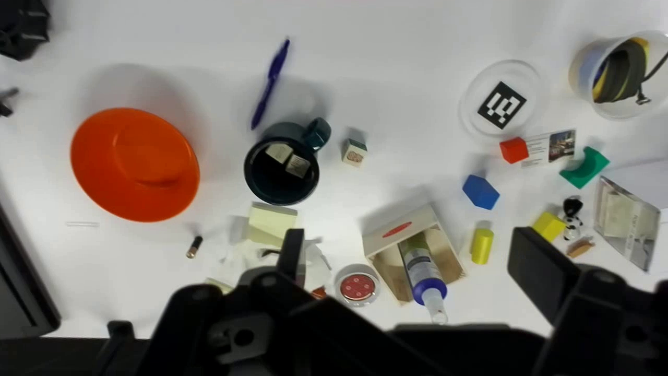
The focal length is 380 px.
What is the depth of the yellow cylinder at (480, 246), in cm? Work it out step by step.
Real size ≈ 6.9 cm
Edge pixels: (477, 264), (484, 228)
Apparent size = √((484 - 477)² + (264 - 228)²) = 37 px
Distance = focal length × real size / apparent size = 380 × 6.9 / 37 = 70.9 cm
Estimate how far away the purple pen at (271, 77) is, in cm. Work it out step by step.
Real size ≈ 14.2 cm
Edge pixels: (252, 129), (287, 38)
Apparent size = √((287 - 252)² + (129 - 38)²) = 97 px
Distance = focal length × real size / apparent size = 380 × 14.2 / 97 = 55.6 cm
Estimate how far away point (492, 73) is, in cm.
56.2
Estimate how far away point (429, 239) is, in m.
0.69
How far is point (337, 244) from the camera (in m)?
0.69
